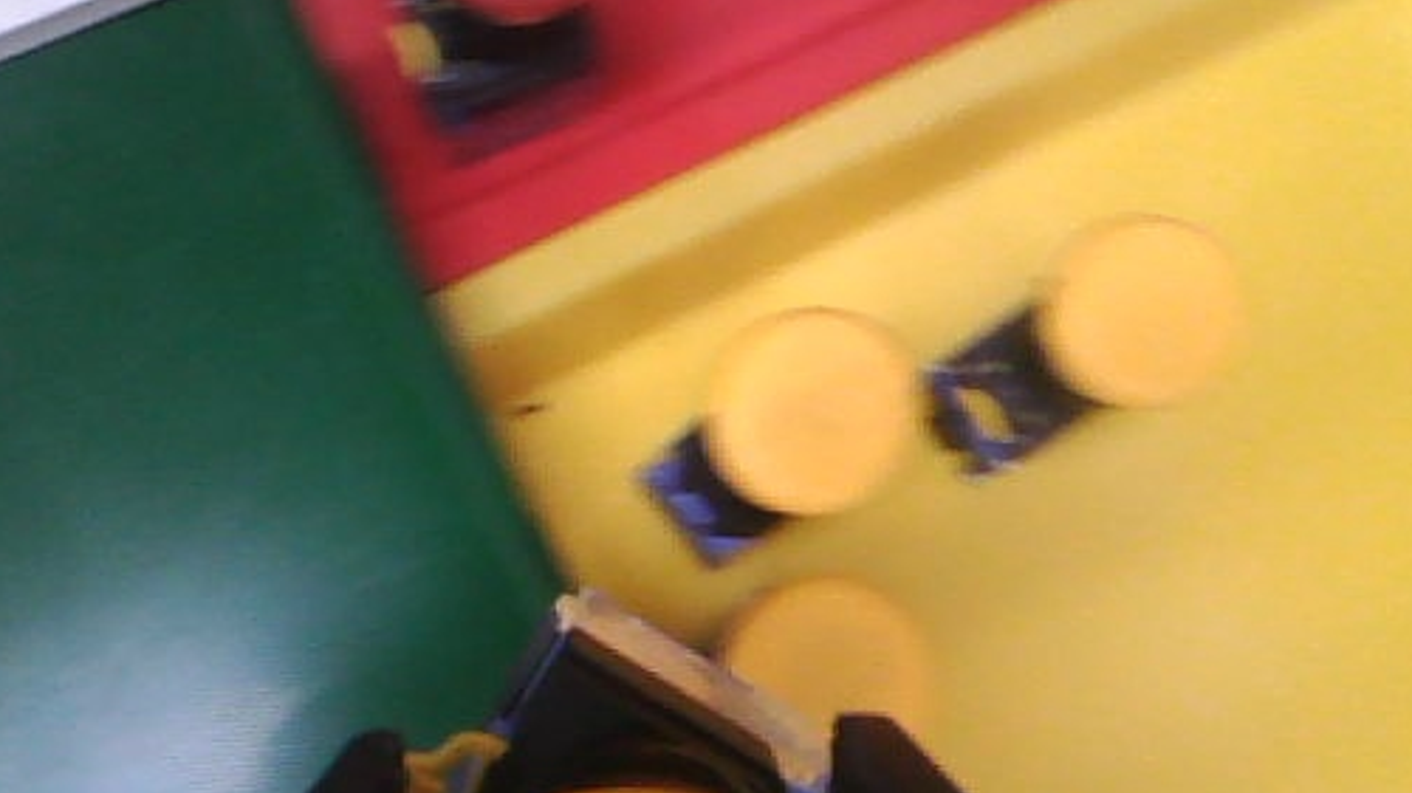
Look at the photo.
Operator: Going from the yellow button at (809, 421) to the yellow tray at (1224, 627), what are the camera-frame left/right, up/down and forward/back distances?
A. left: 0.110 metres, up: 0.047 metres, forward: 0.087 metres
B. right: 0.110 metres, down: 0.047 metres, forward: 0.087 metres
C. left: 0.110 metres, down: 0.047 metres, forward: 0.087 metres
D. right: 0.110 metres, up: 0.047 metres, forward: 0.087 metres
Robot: B
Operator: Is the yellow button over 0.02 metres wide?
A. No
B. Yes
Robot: B
